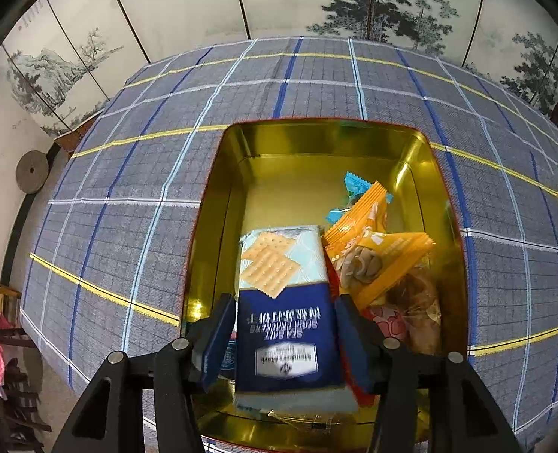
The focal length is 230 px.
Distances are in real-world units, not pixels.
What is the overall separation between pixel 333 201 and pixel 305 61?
29.2cm

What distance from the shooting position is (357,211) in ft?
0.46

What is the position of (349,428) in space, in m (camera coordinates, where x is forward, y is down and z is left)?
(0.116, 0.149, -0.052)

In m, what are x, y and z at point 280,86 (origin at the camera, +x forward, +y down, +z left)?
(0.287, -0.201, -0.001)

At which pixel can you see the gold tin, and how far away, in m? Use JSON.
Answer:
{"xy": [324, 135], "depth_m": 0.192}

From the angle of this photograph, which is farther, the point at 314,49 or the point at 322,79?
the point at 314,49

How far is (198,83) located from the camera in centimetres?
32.8

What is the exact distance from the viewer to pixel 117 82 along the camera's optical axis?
883mm

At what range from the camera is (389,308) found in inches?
5.15

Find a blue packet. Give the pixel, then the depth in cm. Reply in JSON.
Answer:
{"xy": [355, 184], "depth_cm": 17.0}

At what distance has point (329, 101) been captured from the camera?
0.26 metres

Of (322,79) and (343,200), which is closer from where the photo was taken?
(343,200)

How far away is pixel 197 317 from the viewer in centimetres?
13.8

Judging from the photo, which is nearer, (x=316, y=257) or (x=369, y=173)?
(x=316, y=257)

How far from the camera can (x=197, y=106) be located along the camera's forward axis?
293mm

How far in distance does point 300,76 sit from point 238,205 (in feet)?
0.78

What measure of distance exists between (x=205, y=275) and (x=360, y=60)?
413 mm

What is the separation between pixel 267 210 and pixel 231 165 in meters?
0.05

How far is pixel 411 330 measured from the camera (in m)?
0.12
